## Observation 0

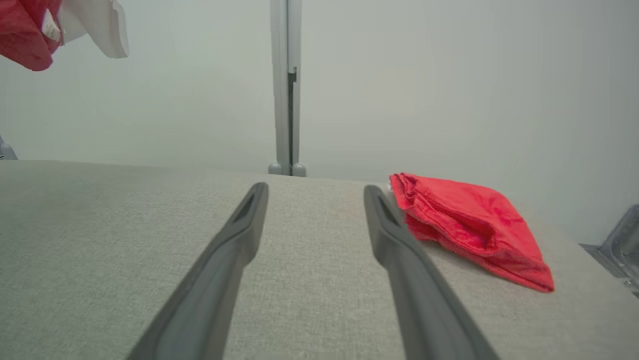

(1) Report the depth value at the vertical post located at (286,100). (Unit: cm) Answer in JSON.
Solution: {"value_cm": 60.0}
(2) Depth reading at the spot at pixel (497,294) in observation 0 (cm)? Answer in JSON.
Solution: {"value_cm": 21.2}
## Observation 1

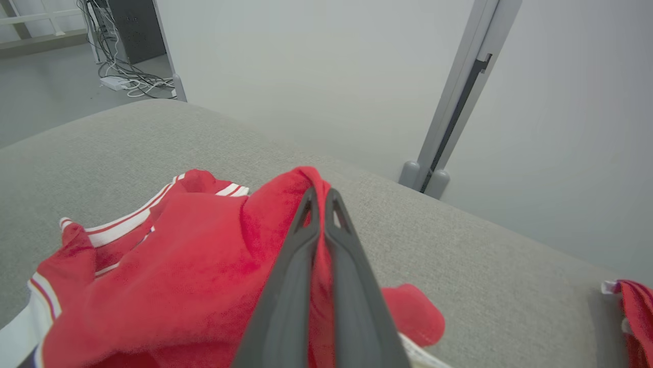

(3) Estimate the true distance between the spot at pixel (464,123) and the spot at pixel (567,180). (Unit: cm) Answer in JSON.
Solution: {"value_cm": 21.3}
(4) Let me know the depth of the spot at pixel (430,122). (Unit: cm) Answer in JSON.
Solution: {"value_cm": 52.3}
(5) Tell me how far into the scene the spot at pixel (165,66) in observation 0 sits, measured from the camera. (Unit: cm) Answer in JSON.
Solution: {"value_cm": 58.3}
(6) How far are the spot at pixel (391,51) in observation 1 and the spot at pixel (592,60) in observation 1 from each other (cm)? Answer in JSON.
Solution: {"value_cm": 31.5}
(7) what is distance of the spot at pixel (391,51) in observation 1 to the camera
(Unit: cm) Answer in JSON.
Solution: {"value_cm": 49.2}
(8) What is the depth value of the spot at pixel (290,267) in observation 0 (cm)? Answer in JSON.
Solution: {"value_cm": 22.5}
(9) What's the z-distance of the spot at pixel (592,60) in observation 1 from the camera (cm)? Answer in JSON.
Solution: {"value_cm": 34.6}
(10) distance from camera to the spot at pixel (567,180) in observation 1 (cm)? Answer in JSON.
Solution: {"value_cm": 44.2}
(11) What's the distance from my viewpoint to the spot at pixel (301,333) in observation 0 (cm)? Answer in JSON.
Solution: {"value_cm": 17.6}
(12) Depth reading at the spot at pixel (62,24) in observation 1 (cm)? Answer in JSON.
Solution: {"value_cm": 200.9}
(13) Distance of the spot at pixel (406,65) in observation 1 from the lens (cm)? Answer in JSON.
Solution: {"value_cm": 49.0}
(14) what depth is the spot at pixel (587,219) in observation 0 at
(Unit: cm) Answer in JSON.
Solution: {"value_cm": 66.9}
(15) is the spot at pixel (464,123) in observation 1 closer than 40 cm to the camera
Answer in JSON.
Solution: {"value": false}
